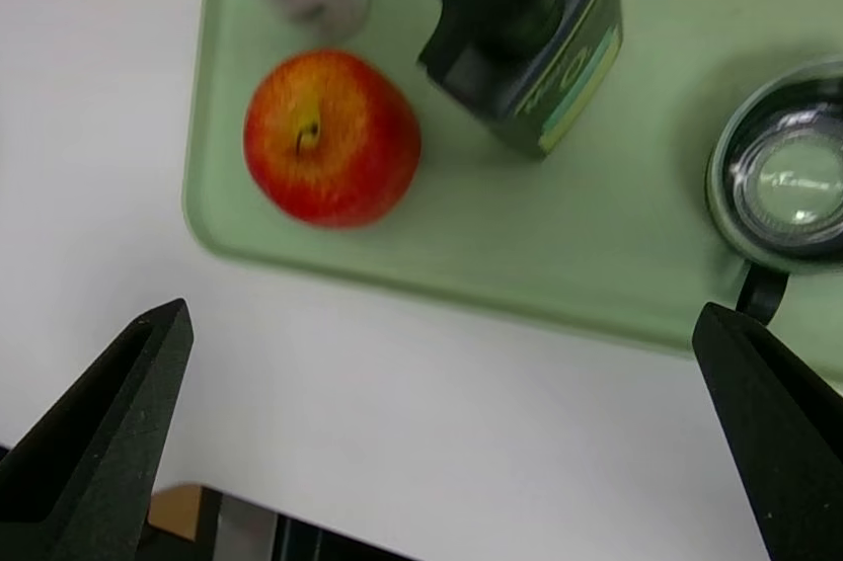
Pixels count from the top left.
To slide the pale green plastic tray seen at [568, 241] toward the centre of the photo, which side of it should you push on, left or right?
right
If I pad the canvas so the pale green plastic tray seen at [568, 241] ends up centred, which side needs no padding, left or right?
left
